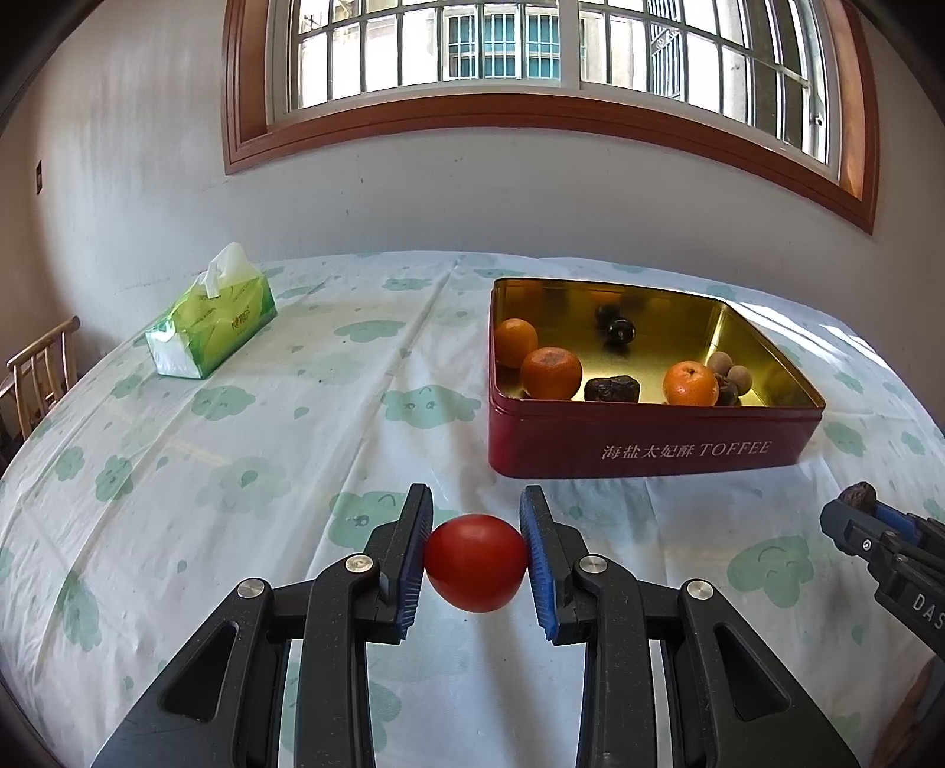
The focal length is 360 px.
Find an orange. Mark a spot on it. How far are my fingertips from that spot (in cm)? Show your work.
Where the fingertips would meet: pixel (473, 495), depth ≈ 13.1 cm
Orange: pixel (553, 374), depth ≈ 22.5 cm
Ahead = object depth - fingertip depth = 22.5 - 13.1 = 9.4 cm
Right of the fingertips ≈ 5.0 cm
Down from the fingertips ≈ -5.1 cm
Straight-line distance = √(ahead² + right² + down²) = √(9.4² + 5.0² + (-5.1)²) = 11.8 cm
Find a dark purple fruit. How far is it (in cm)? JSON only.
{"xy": [608, 387], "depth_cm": 21.4}
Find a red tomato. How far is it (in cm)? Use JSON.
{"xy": [473, 556], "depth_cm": 9.3}
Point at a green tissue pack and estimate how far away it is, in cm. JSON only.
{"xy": [228, 305], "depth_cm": 29.6}
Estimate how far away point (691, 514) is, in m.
0.17
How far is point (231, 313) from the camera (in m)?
0.30
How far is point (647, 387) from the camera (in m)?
0.26
